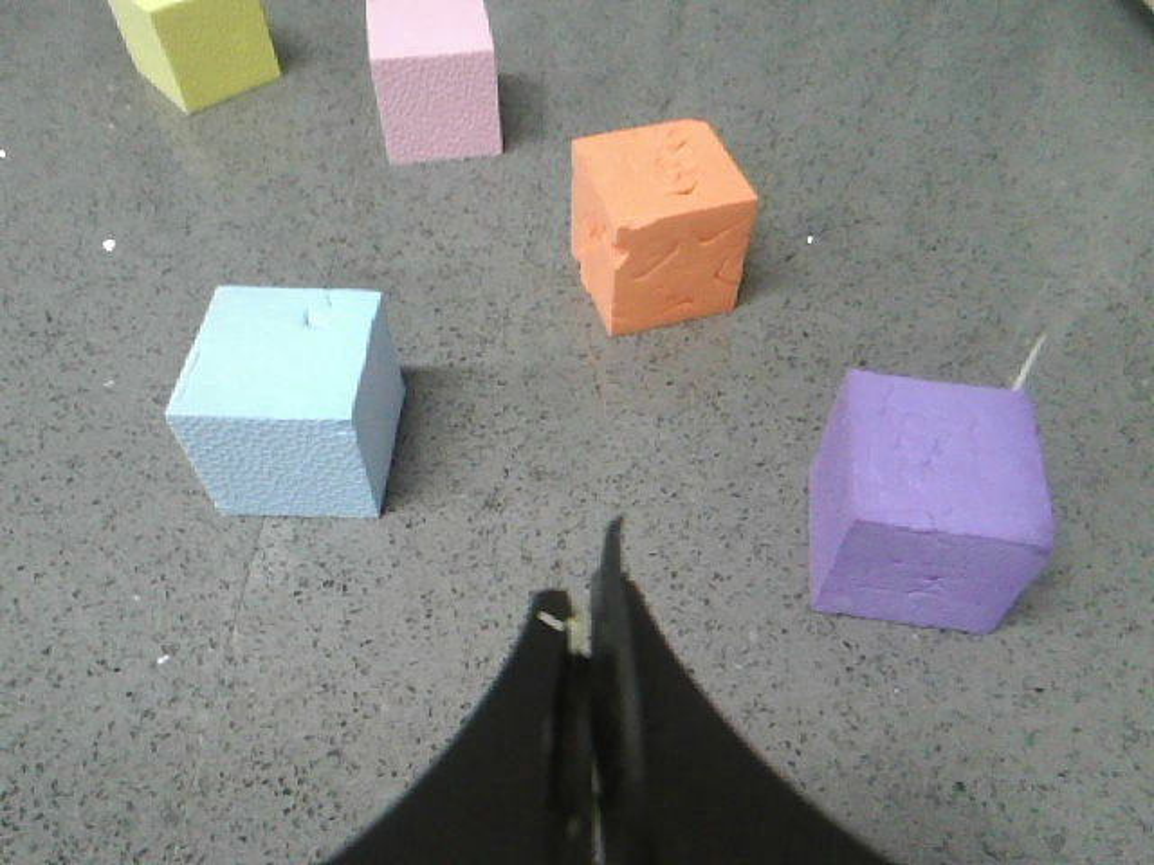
Q1. Looking from the camera, where would a wedge on the yellow cube located at 206,53 stop it from drifting sideways into the purple cube located at 931,518, right or left?
A1. Right

Q2. Which side should I shove the yellow cube located at 206,53 from, right or left, so it slides out of the frame across the closer side edge?
A2. Right

Q3. If a depth image from this camera shows near things brighter, would the yellow cube located at 206,53 appear darker than the purple cube located at 931,518?
A3. Yes

